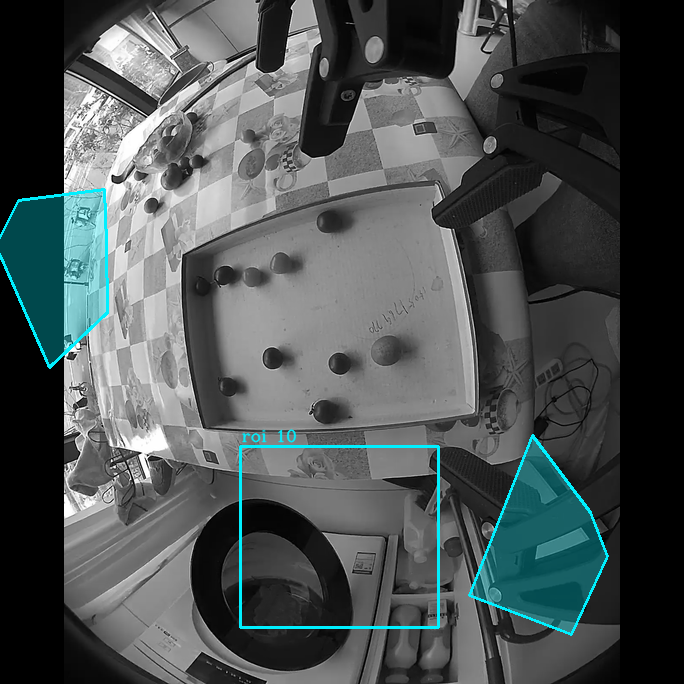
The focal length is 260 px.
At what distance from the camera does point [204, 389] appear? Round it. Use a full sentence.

From where the picture was taken, point [204, 389] is about 11 inches away.

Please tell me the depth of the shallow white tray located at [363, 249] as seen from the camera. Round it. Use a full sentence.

The camera's distance to the shallow white tray located at [363, 249] comes out to 10 inches.

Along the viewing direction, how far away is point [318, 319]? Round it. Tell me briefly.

Measured from the camera, point [318, 319] is 10 inches away.

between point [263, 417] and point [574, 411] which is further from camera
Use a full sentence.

Comparing point [574, 411] and point [263, 417], the more distant object is point [574, 411].

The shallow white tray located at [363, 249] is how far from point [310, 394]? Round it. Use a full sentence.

The distance of point [310, 394] from the shallow white tray located at [363, 249] is about 6 inches.

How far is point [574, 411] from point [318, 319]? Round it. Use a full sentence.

The real-world distance between point [574, 411] and point [318, 319] is approximately 37 inches.

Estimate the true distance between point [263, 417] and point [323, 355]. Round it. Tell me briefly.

Point [263, 417] and point [323, 355] are 4 inches apart.

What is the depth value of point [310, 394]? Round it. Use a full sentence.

The estimated depth of point [310, 394] from the camera is 10 inches.

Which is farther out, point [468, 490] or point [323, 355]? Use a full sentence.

In this photo, of point [468, 490] and point [323, 355], the more distant one is point [323, 355].

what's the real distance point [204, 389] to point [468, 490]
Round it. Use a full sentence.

Measured point to point, point [204, 389] and point [468, 490] are 11 inches apart.

